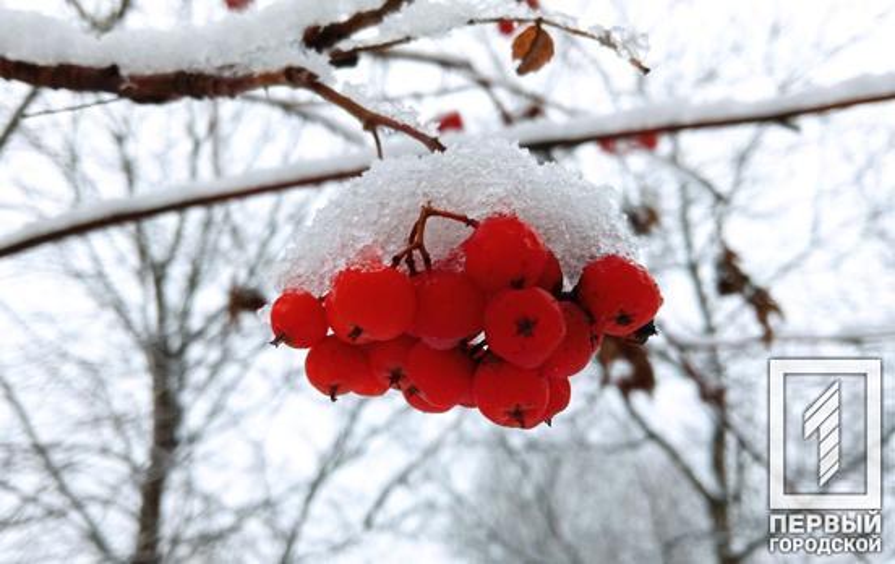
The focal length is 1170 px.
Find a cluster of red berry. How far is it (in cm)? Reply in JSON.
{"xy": [466, 323], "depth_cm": 13.1}
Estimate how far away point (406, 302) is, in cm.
13.2
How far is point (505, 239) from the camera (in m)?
0.13
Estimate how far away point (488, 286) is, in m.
0.13
